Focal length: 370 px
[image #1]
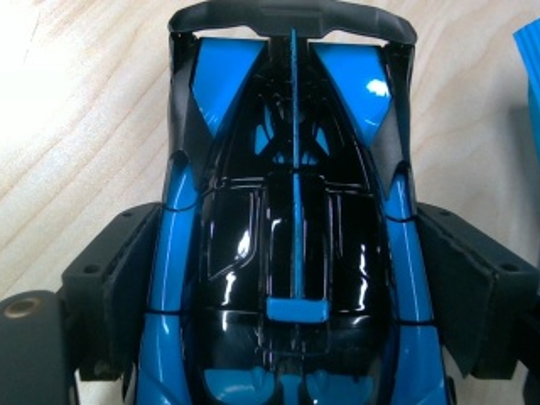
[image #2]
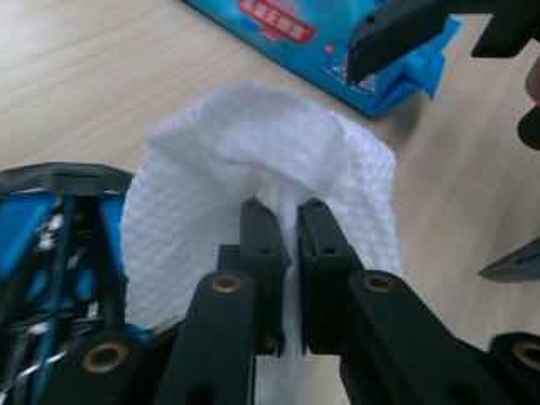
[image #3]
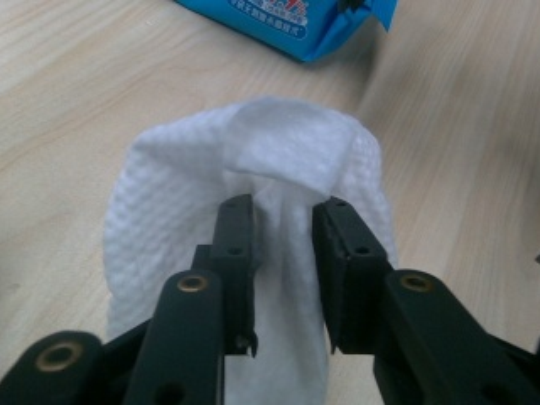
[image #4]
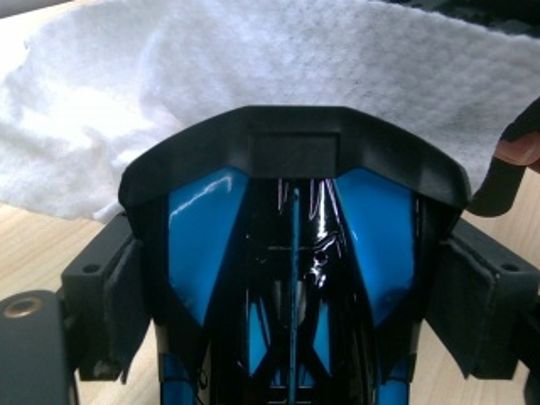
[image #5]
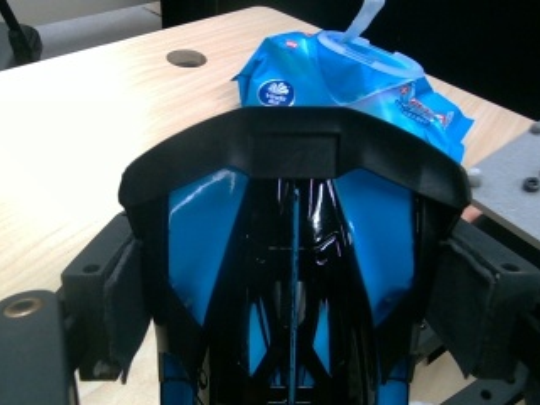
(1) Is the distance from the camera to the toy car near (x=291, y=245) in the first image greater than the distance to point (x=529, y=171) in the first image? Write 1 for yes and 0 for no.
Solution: 0
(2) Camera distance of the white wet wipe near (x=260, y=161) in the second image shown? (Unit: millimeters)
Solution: 87mm.
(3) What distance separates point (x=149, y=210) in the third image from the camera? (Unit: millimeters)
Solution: 89mm.
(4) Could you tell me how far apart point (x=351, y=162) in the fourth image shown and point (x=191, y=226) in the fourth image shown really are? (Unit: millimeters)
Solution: 34mm.
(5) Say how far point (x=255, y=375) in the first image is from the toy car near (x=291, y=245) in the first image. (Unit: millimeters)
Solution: 25mm.
